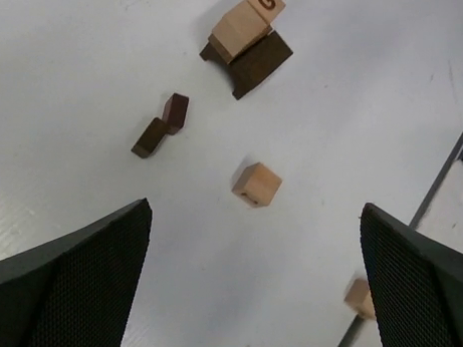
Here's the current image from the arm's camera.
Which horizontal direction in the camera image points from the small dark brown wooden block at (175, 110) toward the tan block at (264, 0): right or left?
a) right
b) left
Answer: a
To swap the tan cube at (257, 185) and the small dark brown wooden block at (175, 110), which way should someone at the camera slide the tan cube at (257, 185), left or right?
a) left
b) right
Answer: a
